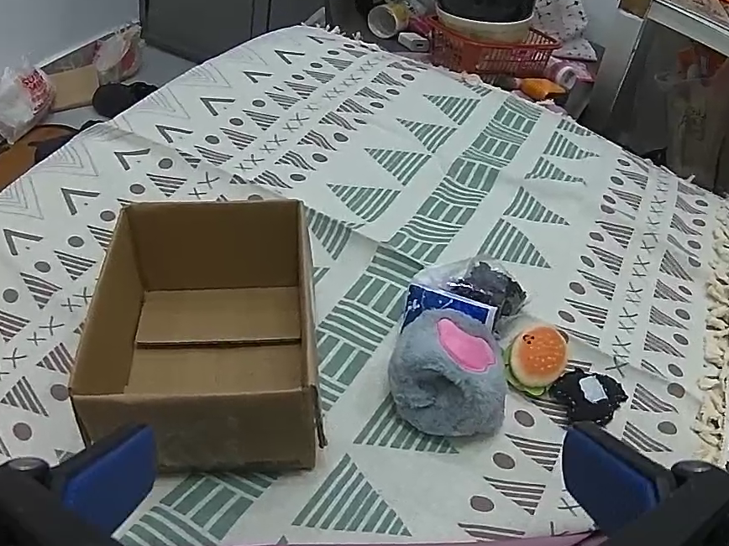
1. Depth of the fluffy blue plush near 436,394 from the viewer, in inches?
17.5 inches.
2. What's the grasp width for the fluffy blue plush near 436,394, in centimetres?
8.4 centimetres.
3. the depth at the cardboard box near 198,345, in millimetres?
500 millimetres.
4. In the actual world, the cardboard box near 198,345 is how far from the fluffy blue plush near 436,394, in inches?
7.8 inches.
